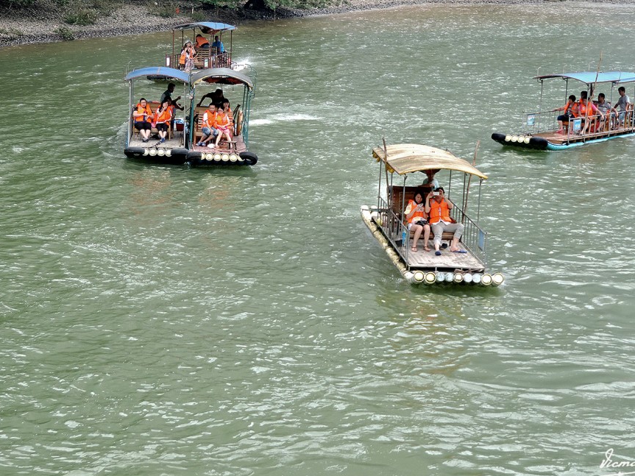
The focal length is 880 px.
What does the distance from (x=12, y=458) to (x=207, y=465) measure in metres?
2.80

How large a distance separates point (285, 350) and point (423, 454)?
3.78m

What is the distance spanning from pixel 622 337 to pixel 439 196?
4857 millimetres

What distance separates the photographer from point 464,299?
17.9m

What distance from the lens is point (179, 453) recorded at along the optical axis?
1289 centimetres

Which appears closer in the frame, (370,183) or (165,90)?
(370,183)

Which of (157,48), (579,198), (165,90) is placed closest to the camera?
(579,198)

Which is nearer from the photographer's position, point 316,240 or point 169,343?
point 169,343

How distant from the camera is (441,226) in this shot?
62.3 ft

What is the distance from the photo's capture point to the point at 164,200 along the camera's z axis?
23682 millimetres

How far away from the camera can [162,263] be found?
63.8ft

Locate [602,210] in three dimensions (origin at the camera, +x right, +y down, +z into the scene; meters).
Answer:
(7.77, -0.76, 23.92)

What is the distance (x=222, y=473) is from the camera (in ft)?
41.0

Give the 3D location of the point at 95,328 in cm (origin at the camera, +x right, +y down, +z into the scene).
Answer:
(-415, 169, 1641)

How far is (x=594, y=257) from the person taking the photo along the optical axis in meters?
20.6

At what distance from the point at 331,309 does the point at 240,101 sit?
19858 millimetres

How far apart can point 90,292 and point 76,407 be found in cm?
439

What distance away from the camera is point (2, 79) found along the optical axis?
37251 millimetres

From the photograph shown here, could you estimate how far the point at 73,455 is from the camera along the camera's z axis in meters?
12.7

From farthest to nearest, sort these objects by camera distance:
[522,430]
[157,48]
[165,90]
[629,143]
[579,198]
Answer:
1. [157,48]
2. [165,90]
3. [629,143]
4. [579,198]
5. [522,430]

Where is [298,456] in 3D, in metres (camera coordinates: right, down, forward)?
(-0.28, 3.21, 12.93)

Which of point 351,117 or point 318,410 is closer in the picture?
point 318,410

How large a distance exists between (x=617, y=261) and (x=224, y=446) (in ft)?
37.1
